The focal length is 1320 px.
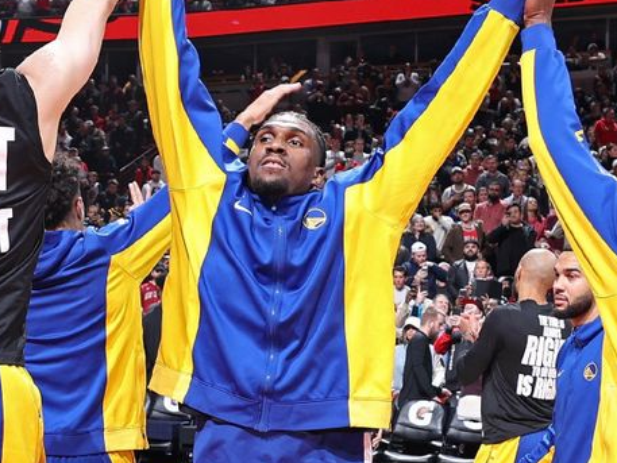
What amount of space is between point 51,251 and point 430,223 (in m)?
11.2

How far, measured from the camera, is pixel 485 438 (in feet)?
23.4

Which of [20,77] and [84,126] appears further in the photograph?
[84,126]

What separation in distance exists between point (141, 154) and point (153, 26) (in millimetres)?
22145

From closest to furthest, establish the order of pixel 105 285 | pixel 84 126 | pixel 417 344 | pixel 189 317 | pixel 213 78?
pixel 189 317 < pixel 105 285 < pixel 417 344 < pixel 84 126 < pixel 213 78

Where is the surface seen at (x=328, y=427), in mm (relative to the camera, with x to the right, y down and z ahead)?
(56, 545, 3685)

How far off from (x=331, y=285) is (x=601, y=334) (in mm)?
1322

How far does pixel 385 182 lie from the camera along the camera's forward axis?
391 centimetres

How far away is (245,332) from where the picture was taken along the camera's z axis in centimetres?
379

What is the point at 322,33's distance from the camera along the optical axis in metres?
30.2

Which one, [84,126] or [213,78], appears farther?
[213,78]

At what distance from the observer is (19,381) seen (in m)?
3.09

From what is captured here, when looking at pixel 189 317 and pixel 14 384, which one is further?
pixel 189 317

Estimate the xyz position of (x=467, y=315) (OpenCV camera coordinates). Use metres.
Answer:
(1.27, 0.67, 10.55)

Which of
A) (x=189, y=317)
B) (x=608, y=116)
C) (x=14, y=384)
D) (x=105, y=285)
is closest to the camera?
(x=14, y=384)

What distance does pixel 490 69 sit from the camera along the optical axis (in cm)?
394

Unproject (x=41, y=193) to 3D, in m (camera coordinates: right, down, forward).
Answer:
(-0.65, -0.09, 3.18)

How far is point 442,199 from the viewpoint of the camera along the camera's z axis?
17470 millimetres

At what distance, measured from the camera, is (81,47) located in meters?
3.27

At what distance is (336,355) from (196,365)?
1.35 ft

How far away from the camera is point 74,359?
4744 mm

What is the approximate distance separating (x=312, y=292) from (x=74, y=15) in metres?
1.04

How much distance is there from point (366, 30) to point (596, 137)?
12.6 meters
